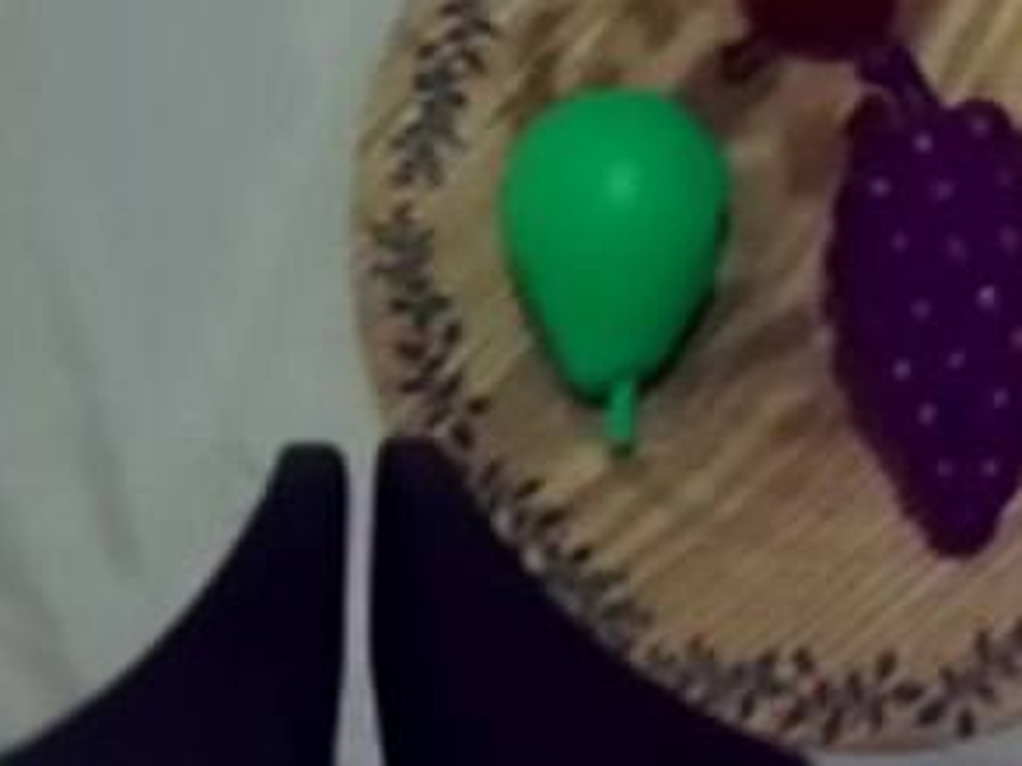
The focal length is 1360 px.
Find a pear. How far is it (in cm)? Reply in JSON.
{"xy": [621, 169], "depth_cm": 36.1}
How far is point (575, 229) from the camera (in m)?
0.36
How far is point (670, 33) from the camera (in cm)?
42.5
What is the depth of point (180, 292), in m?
0.48
